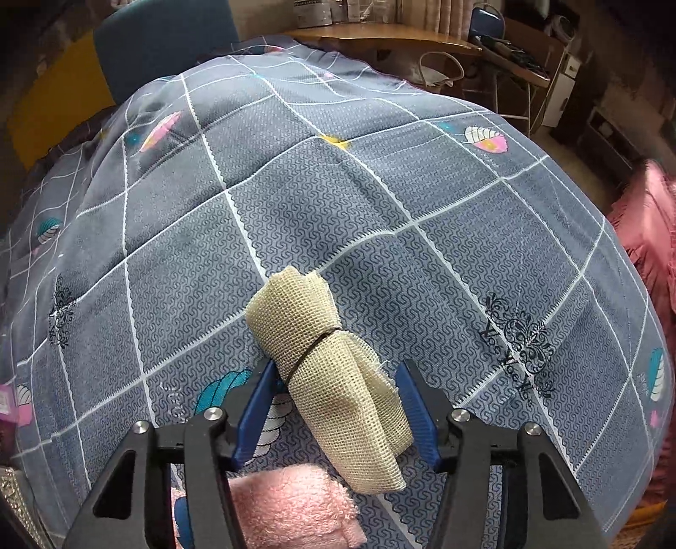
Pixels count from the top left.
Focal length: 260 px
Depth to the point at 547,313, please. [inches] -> 5.1 in.
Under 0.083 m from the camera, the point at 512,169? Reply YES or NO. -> NO.
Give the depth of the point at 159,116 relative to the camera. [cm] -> 21.4 cm.
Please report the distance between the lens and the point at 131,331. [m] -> 0.141 m.
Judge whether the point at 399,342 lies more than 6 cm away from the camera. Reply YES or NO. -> YES.
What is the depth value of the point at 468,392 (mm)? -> 118 mm.
